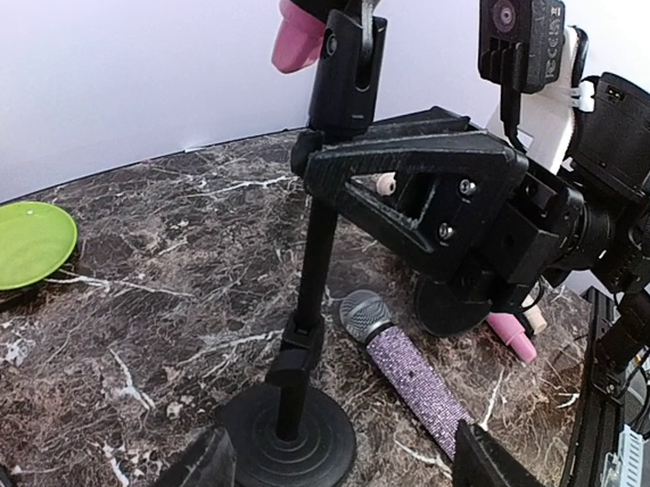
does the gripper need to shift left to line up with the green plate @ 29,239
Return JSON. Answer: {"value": true}
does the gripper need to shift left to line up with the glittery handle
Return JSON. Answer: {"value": false}
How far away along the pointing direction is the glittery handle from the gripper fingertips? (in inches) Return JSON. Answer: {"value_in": 7.7}
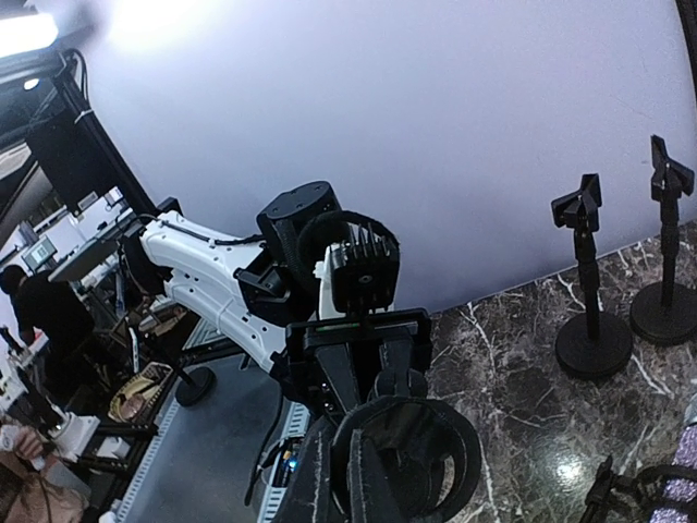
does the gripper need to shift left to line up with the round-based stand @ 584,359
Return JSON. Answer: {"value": false}
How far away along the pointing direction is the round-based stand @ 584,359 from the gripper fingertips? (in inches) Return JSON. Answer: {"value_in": 9.3}
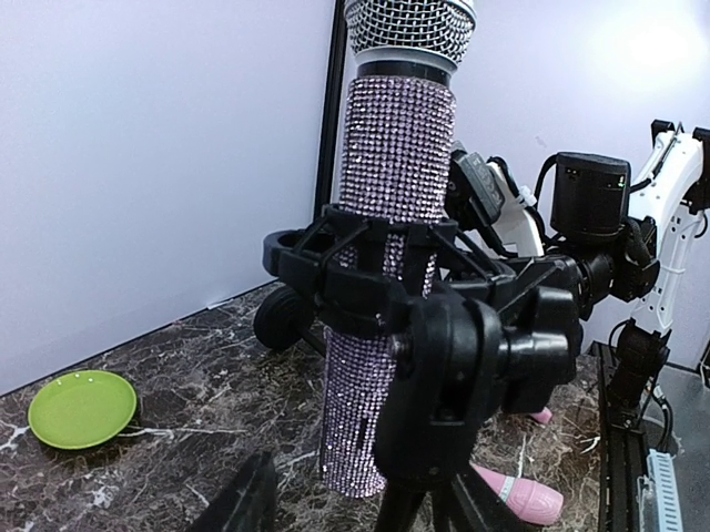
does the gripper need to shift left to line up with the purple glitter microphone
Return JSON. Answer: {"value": false}
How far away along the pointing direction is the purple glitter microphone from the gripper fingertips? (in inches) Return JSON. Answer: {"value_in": 3.3}
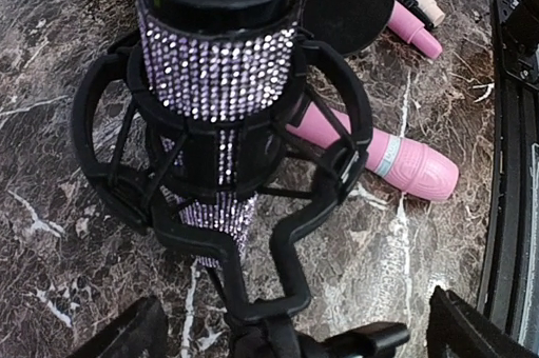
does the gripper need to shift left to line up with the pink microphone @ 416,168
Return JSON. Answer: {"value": false}
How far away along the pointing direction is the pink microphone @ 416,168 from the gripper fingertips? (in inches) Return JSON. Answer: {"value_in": 7.0}
